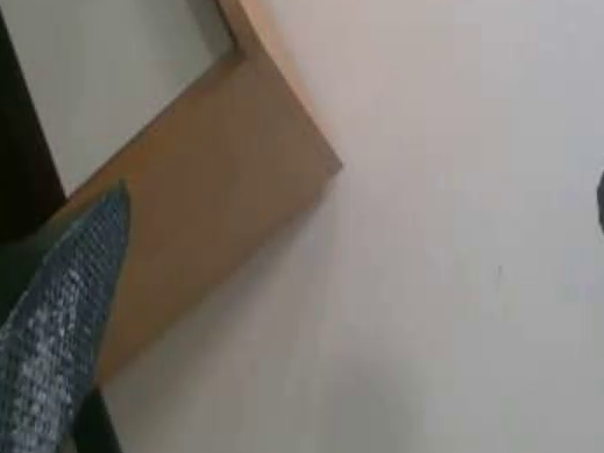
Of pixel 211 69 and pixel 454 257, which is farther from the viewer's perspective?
pixel 454 257

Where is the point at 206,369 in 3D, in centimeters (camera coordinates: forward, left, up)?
(73.0, 12.0, -13.6)

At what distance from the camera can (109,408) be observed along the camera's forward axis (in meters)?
0.761

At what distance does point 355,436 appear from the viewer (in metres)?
0.677

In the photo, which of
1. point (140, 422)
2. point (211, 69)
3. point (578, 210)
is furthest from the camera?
point (140, 422)

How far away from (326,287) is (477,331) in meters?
0.182

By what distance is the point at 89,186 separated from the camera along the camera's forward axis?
40.4 centimetres

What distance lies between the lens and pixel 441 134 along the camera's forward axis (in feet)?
2.207

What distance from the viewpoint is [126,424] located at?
2.473 feet

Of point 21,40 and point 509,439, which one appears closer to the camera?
point 21,40

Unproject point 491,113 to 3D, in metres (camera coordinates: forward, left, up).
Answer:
(0.659, -0.226, 0.101)

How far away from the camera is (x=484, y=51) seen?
2.182ft

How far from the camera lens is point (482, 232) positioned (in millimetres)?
654

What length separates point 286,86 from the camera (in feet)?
1.464

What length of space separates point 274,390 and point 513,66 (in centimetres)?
41.2

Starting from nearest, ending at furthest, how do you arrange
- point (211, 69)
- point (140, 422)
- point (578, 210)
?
1. point (211, 69)
2. point (578, 210)
3. point (140, 422)

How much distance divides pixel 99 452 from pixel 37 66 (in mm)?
456

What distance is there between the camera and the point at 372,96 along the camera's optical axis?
697 millimetres

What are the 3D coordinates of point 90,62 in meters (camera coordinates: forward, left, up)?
(0.417, 0.156, 0.091)

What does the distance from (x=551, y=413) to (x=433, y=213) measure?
8.25 inches

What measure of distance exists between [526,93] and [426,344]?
0.820 feet

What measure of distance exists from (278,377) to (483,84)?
1.196 ft
